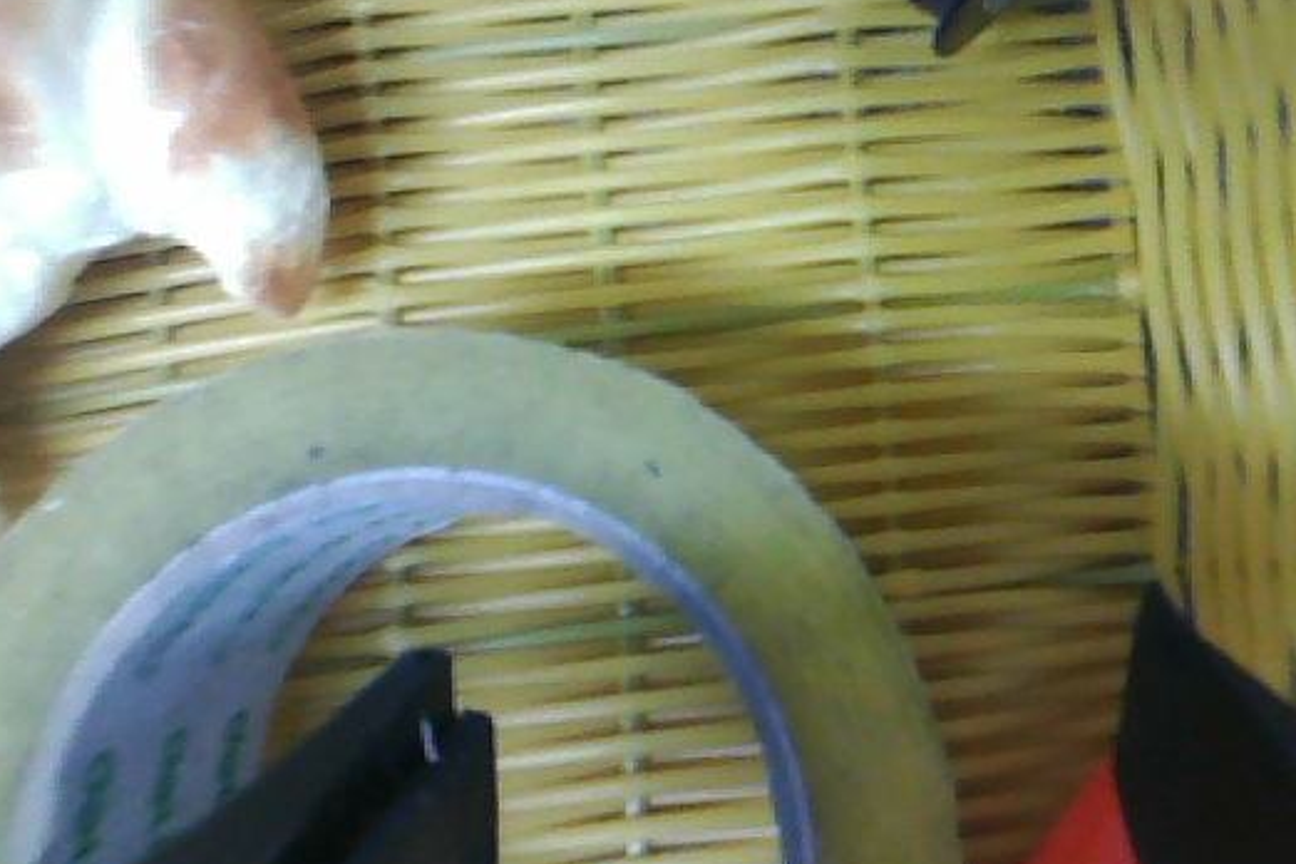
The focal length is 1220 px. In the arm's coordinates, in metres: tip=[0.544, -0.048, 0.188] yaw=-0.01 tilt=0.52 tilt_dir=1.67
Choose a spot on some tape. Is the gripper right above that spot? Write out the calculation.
Tape: at (162, 587)
Where the gripper would land: (809, 724)
Gap right in the picture ≈ -0.067 m
Gap up in the picture ≈ 0.015 m
Picture right, in the arm's axes = (cos(yaw), sin(yaw)) = (cos(-0.01), sin(-0.01)) = (1.000, -0.010)
Picture up, in the arm's axes = (-sin(yaw), cos(yaw)) = (0.010, 1.000)
Move = gap right * picture right + gap up * picture up = -0.067 * (1.000, -0.010) + 0.015 * (0.010, 1.000) = (-0.067, 0.016) m
Target = tip + move = (0.544, -0.048) + (-0.067, 0.016) = (0.477, -0.032) m
Distance to move = sqrt((-0.067)^2 + 0.016^2) = 0.069 m
Lined up (within 0.02 m)? 0.069 >= 0.02, so no
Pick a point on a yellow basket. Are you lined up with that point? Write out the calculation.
Yellow basket: at (629, 125)
Where the gripper would land: (809, 724)
Gap right in the picture ≈ -0.027 m
Gap up in the picture ≈ 0.083 m
Picture right, in the arm's axes = (cos(yaw), sin(yaw)) = (cos(-0.01), sin(-0.01)) = (1.000, -0.010)
Picture up, in the arm's axes = (-sin(yaw), cos(yaw)) = (0.010, 1.000)
Move = gap right * picture right + gap up * picture up = -0.027 * (1.000, -0.010) + 0.083 * (0.010, 1.000) = (-0.026, 0.083) m
Target = tip + move = (0.544, -0.048) + (-0.026, 0.083) = (0.518, 0.035) m
Distance to move = sqrt((-0.026)^2 + 0.083^2) = 0.087 m
Lined up (within 0.02 m)? 0.087 >= 0.02, so no
